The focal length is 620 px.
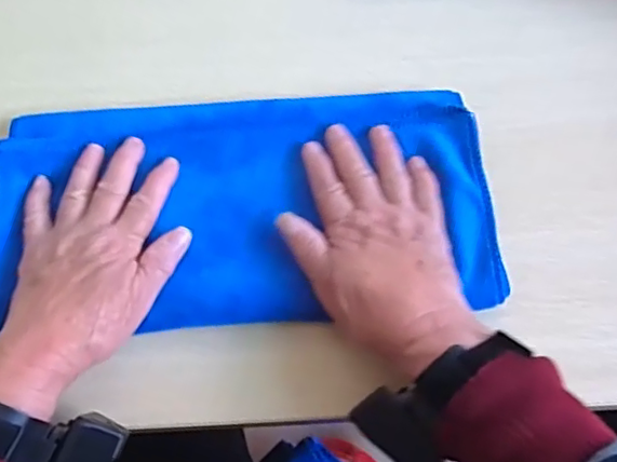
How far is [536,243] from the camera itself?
1.421 feet

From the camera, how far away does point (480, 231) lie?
0.410 meters

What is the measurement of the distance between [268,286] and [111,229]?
0.106 metres

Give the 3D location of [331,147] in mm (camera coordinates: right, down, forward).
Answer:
(16, -58, 431)

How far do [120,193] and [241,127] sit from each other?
10.2cm

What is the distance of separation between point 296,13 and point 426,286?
0.900 ft

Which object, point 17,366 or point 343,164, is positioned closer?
point 17,366

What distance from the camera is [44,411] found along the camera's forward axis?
332mm

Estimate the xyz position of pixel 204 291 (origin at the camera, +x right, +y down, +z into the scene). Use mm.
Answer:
(-66, 39, 395)

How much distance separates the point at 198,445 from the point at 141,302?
0.770 feet

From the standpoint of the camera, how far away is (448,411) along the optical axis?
0.313m

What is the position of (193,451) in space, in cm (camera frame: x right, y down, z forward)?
(-10.2, 19.7, 55.2)

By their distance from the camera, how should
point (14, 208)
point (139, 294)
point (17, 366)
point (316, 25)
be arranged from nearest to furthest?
point (17, 366)
point (139, 294)
point (14, 208)
point (316, 25)

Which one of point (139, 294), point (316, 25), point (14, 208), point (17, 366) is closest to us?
point (17, 366)

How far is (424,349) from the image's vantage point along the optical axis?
0.330 m

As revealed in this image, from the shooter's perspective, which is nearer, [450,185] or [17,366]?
[17,366]

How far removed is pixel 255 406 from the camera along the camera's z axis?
1.255 ft

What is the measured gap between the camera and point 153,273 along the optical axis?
1.261 feet

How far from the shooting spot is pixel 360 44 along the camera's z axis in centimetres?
50.5

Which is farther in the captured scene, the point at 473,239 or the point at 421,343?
the point at 473,239

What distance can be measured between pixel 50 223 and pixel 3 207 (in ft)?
0.120

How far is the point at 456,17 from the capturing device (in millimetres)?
508

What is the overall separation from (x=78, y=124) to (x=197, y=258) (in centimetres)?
13.9
